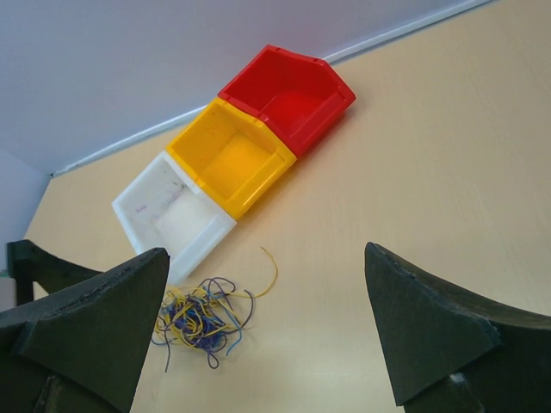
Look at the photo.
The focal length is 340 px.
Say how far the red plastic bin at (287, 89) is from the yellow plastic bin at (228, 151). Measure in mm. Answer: 143mm
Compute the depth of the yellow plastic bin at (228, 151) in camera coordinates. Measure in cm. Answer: 58.1cm
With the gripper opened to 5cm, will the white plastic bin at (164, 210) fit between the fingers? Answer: no
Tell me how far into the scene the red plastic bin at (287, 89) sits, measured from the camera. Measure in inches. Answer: 22.5in
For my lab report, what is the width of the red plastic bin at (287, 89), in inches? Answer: 4.6in
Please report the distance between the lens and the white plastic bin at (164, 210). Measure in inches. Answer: 22.8in
